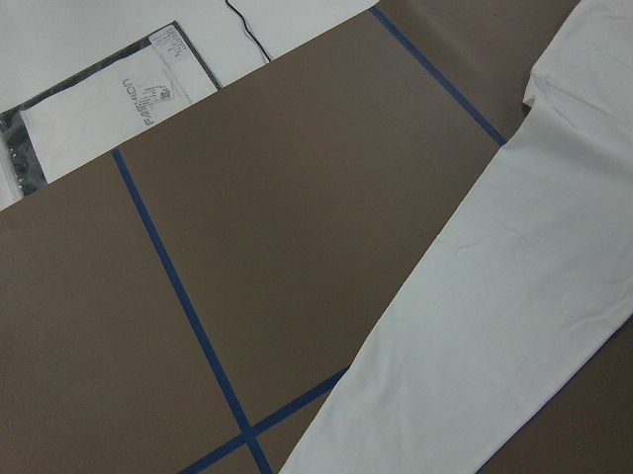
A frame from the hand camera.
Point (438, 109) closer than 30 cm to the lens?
No.

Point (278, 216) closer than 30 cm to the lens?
No.

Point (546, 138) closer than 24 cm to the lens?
No.

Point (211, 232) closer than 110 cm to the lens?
Yes.

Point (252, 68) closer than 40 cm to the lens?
No.

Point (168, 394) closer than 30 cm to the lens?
No.

